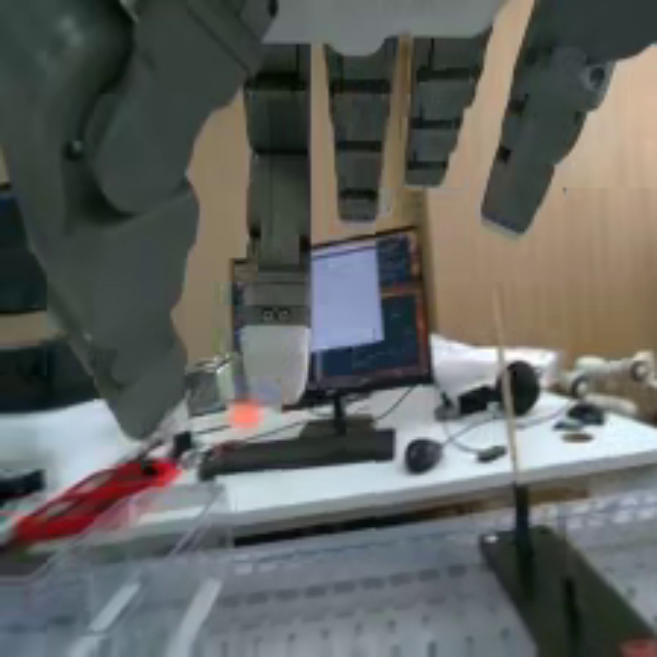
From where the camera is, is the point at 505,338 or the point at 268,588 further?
the point at 505,338

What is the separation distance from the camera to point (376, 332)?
1.06m

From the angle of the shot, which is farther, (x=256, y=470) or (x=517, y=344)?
(x=517, y=344)

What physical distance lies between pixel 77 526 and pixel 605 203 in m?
3.02

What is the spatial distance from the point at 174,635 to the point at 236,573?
0.12m

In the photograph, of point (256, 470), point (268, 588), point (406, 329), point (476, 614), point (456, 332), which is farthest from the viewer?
point (456, 332)

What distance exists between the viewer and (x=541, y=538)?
352 millimetres

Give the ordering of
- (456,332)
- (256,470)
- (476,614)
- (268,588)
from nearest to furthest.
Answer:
(476,614) → (268,588) → (256,470) → (456,332)

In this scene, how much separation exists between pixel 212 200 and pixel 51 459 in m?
2.02

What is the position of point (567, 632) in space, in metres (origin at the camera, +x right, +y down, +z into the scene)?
(0.149, 0.145, 0.252)

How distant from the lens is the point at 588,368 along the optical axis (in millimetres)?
2322

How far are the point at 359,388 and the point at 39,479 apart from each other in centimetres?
76.4

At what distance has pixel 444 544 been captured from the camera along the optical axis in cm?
38.1

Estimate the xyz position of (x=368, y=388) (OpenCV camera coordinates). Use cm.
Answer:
(9.2, 12.1, 105.1)

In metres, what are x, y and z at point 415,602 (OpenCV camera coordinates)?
(0.064, 0.161, 0.309)

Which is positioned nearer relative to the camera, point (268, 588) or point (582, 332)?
point (268, 588)

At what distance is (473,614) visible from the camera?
289mm

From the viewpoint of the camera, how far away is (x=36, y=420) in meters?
0.97

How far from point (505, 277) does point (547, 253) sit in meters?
0.29

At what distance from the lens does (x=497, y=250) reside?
8.264ft

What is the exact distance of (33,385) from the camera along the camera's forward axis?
105.3 centimetres

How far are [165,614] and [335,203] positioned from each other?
8.581ft

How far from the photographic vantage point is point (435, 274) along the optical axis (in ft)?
8.20
